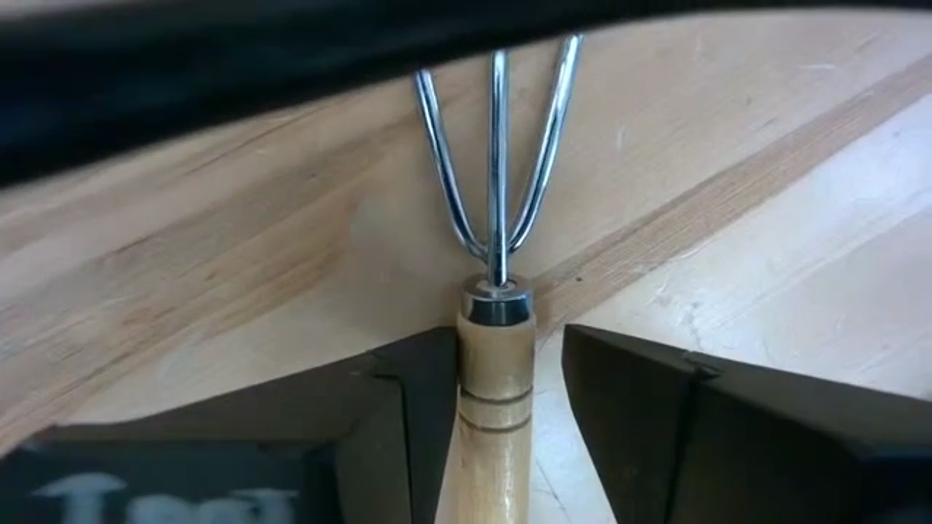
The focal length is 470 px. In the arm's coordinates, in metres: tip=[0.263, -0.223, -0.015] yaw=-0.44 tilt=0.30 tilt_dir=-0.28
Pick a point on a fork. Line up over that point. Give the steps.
Fork: at (495, 393)
Going straight down, the gripper lands at: (512, 348)
Error right in the image ≈ -0.005 m
Error up in the image ≈ -0.008 m
Image right, in the arm's axes = (cos(yaw), sin(yaw)) = (cos(-0.44), sin(-0.44)) = (0.905, -0.426)
Image up, in the arm's axes = (-sin(yaw), cos(yaw)) = (0.426, 0.905)
Move = error right × image right + error up × image up = -0.005 × (0.905, -0.426) + (-0.008) × (0.426, 0.905) = (-0.008, -0.005) m
Goal = tip + move = (0.263, -0.223) + (-0.008, -0.005) = (0.255, -0.228) m
Distance to move = √((-0.008)² + (-0.005)²) = 0.009 m
Lined up to begin with (within 0.02 m)? 0.009 < 0.02, so yes
